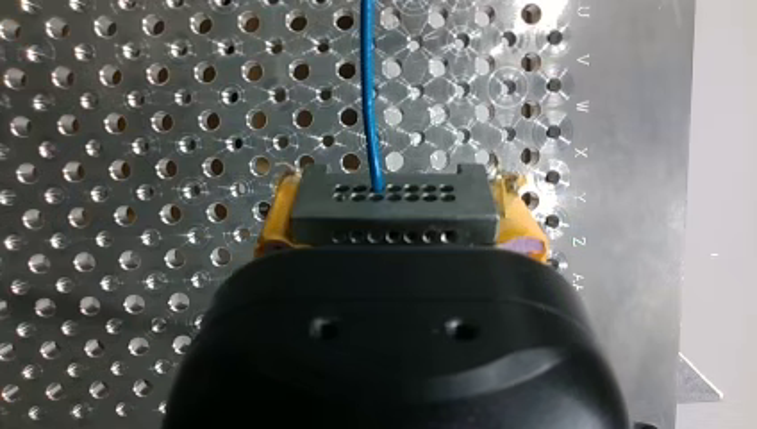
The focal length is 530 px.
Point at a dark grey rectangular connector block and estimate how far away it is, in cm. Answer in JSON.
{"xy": [434, 210], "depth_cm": 10.6}
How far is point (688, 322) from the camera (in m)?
0.269
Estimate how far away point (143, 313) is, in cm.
24.3
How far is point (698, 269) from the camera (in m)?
0.263
